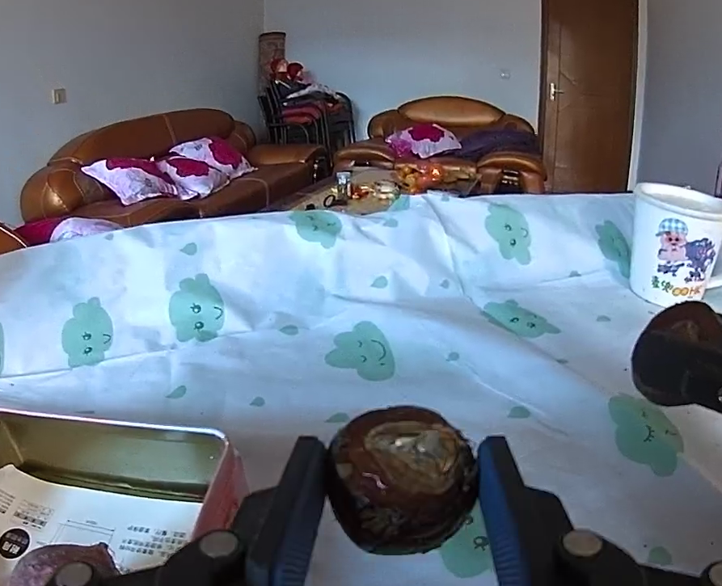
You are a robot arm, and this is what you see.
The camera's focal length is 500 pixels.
How much farther from the viewer is the surface at [379, 27] than the surface at [82, 314] (m)?
3.7 metres.

Which has the larger distance to the camera, the surface at [201, 175] or the surface at [543, 20]?
The surface at [543, 20].

Which lies at the greater depth: the surface at [137, 137] or the surface at [217, 112]?
The surface at [217, 112].

How far does the surface at [461, 242] lie from the point of view of this shot (m)?
0.4 metres.

Quick check: how far is the surface at [201, 175] from the surface at [543, 20] (m)?
3.2 metres.

